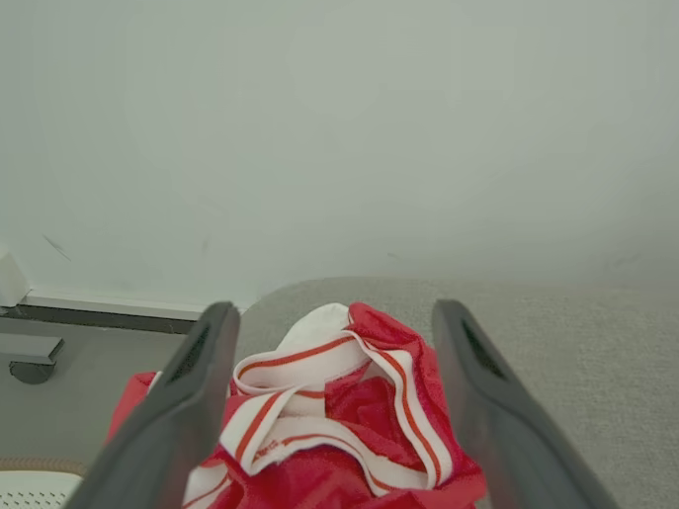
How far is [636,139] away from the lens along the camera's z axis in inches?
19.45

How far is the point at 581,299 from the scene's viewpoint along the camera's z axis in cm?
32.5

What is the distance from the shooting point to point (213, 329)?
93 mm

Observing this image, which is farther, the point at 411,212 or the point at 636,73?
the point at 411,212

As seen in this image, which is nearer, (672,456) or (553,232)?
(672,456)

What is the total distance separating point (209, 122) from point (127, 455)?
1.958ft

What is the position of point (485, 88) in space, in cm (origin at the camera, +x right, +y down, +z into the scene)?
(14.9, -17.0, 49.9)

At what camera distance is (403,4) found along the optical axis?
0.469m

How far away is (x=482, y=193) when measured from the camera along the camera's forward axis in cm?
57.6

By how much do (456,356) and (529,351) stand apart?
0.226m

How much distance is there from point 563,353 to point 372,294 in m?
0.125

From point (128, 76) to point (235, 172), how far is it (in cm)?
17.5

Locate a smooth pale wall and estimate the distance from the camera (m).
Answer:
(383, 99), 0.534 m

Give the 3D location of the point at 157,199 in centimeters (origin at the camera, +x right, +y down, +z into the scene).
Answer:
(-24.4, -7.4, 64.1)

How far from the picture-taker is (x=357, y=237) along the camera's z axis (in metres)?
0.667

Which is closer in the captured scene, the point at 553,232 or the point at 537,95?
the point at 537,95

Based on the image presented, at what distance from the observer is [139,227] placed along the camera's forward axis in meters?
0.666

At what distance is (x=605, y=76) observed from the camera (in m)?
0.464
